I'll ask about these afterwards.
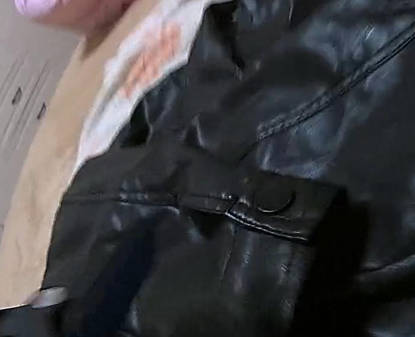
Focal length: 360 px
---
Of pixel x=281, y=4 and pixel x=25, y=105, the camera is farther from pixel x=25, y=105.
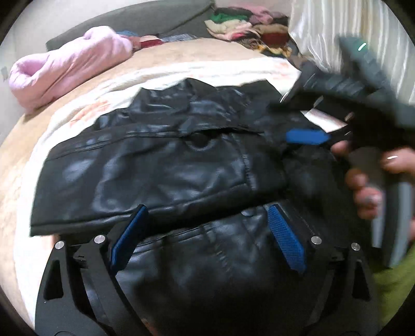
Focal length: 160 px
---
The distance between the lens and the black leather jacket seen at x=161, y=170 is 6.6 inches.
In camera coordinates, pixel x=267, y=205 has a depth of 6.4 inches.
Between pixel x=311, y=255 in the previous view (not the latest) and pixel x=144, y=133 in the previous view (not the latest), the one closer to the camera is pixel x=311, y=255 in the previous view (not the latest).
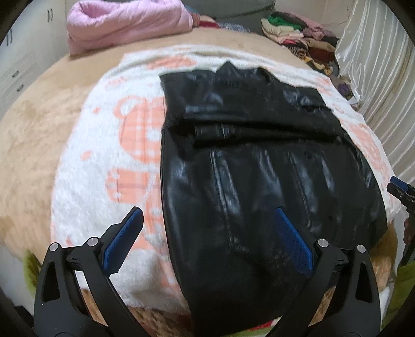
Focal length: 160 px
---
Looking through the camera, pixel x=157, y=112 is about 10.6 inches away.
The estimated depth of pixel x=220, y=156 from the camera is 8.1 inches.
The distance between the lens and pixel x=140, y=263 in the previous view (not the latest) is 4.5 inches.
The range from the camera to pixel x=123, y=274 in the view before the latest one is 4.1 inches.
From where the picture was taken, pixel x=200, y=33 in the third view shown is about 34.7 inches away.
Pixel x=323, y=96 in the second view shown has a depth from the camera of 3.2 inches.
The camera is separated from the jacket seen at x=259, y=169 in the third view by 7.9 inches.
